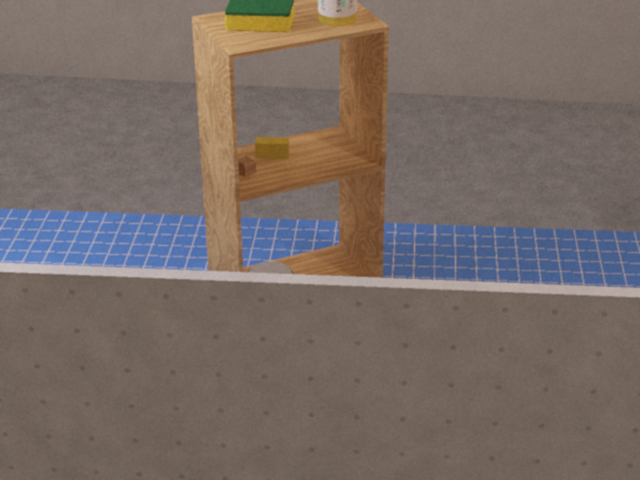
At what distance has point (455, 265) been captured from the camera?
2309 millimetres

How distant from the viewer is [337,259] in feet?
7.60

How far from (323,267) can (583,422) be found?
818mm

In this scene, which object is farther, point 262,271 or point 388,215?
point 388,215

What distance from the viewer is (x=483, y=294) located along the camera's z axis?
1477 mm

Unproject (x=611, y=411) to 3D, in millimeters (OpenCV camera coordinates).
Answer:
(367, 216, 1553)

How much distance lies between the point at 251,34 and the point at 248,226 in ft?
1.90

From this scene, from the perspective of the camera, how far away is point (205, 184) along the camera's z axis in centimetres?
215.4

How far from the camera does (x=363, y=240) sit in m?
2.24

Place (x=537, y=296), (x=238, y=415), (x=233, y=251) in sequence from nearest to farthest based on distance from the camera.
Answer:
(x=537, y=296), (x=238, y=415), (x=233, y=251)

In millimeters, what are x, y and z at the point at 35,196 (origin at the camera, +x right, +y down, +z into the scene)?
(-907, -139, 3930)

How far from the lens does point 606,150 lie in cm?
417.2

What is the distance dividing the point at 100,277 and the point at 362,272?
84.3cm

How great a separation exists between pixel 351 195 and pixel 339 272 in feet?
0.48

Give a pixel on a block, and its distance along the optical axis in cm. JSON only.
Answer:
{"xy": [272, 148], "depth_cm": 211.2}

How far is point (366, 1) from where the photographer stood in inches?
173.42

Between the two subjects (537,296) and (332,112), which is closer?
(537,296)

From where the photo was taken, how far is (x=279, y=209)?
151.55 inches
